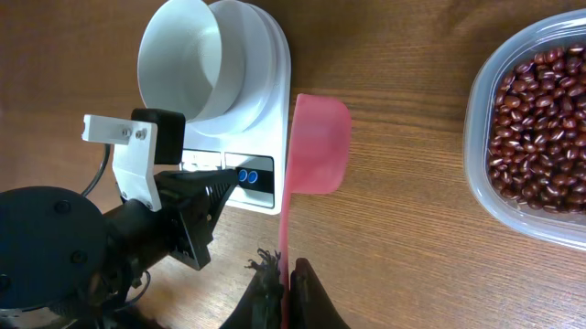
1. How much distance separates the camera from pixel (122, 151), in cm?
Maybe 23.5 cm.
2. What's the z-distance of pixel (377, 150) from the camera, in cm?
Approximately 26.9 cm.
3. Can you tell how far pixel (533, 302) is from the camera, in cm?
Estimated at 21.3 cm.
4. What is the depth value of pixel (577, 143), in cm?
15.9 cm, roughly.
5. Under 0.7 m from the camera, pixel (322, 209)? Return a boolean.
true
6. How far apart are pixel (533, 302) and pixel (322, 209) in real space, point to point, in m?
The distance is about 0.175 m.
